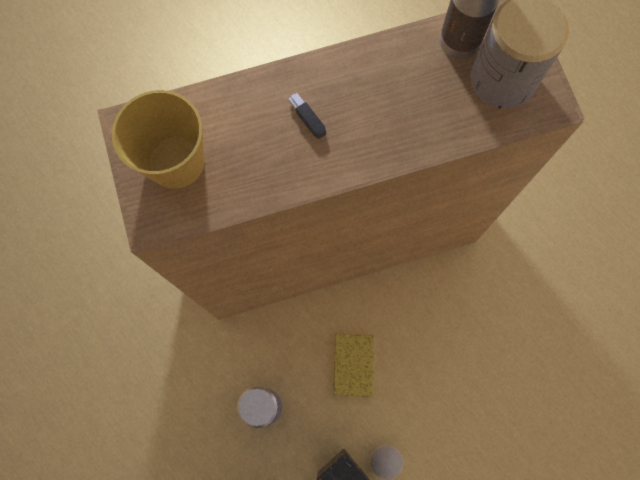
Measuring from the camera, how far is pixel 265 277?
3.237ft

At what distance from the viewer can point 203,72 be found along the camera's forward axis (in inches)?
52.84

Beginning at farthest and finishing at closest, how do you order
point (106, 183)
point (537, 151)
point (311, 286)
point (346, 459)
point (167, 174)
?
point (106, 183) > point (311, 286) > point (346, 459) > point (537, 151) > point (167, 174)

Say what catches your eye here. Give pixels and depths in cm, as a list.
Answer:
- cup (160,138): 71.1 cm
- ball (386,462): 109.3 cm

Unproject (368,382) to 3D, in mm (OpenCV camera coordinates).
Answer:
(86, 254, 1154)

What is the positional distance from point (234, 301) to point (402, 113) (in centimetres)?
50.1

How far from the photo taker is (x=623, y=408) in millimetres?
1164

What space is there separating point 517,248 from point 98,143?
0.855m

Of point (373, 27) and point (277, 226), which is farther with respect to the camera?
point (373, 27)

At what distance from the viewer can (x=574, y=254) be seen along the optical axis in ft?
4.054

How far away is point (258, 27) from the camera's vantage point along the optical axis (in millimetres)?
1367

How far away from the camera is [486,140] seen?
2.346 feet

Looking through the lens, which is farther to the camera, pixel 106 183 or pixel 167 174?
pixel 106 183

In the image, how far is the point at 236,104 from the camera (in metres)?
0.730

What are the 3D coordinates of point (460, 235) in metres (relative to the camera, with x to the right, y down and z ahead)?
(0.246, -0.008, 1.135)

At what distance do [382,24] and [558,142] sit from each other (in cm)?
70.4

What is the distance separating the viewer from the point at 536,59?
0.620 meters

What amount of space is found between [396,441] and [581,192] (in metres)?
0.598
